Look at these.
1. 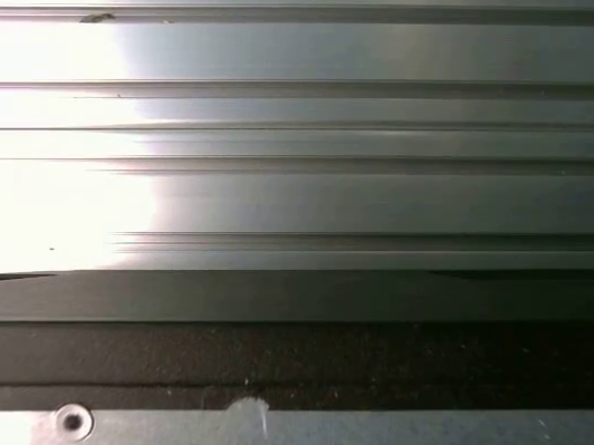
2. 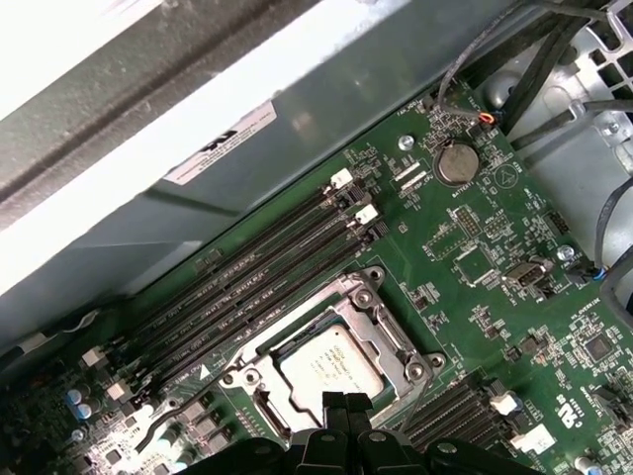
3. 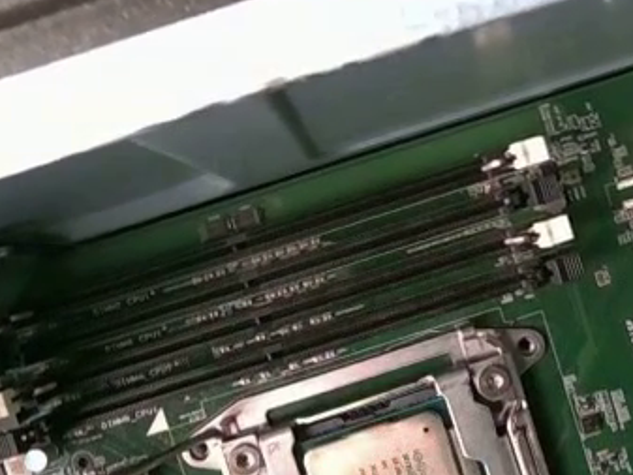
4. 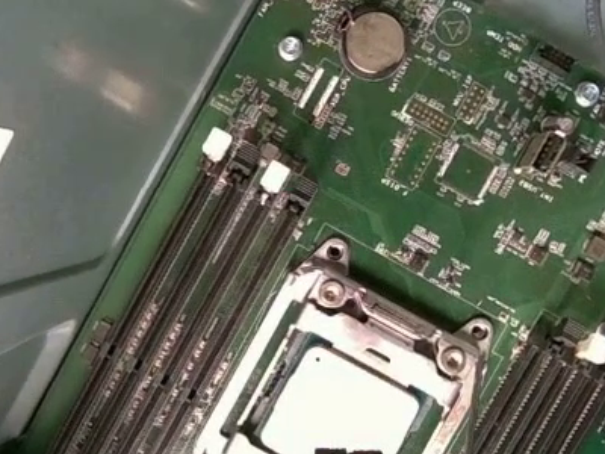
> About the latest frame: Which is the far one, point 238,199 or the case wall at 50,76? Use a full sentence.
Comparing the case wall at 50,76 and point 238,199, the more distant object is point 238,199.
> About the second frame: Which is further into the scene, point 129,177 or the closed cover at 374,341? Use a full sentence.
Between point 129,177 and the closed cover at 374,341, the object deeper in the scene is the closed cover at 374,341.
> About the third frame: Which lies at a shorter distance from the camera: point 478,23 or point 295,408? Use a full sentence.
Between point 295,408 and point 478,23, the nearer to the camera turns out to be point 478,23.
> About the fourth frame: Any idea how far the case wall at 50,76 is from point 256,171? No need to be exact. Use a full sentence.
The estimated distance from point 256,171 to the case wall at 50,76 is 10cm.
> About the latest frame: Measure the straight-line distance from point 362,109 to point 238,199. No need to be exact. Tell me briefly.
The 3D distance between point 362,109 and point 238,199 comes to 5cm.
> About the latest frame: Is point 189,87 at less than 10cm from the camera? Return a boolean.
false
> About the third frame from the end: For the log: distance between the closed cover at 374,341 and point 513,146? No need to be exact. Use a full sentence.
The actual distance between the closed cover at 374,341 and point 513,146 is close to 13cm.
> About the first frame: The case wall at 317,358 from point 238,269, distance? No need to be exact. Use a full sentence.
The distance from the case wall at 317,358 to point 238,269 is 19cm.
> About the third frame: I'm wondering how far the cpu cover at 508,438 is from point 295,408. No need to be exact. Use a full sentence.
A straight line from point 295,408 to the cpu cover at 508,438 would be 6cm long.
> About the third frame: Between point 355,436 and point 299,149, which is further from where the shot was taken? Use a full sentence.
Between point 299,149 and point 355,436, the greater distance from the camera belongs to point 355,436.
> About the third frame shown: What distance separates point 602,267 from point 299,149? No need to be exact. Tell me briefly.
Going straight from point 602,267 to point 299,149 covers 9cm.
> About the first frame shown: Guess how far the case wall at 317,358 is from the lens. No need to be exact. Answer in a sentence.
The camera's distance to the case wall at 317,358 comes out to 6cm.
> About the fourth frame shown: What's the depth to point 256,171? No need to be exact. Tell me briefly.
Point 256,171 has a depth from the camera of 20cm.
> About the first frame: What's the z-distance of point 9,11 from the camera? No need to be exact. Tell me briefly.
The scene depth at point 9,11 is 24cm.
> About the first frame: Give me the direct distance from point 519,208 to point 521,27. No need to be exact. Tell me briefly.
A string stretched from point 519,208 to point 521,27 would measure 9cm.
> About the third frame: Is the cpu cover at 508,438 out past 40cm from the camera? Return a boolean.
false
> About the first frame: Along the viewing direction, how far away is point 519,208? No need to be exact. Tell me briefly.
The distance between the lens and point 519,208 is 23cm.
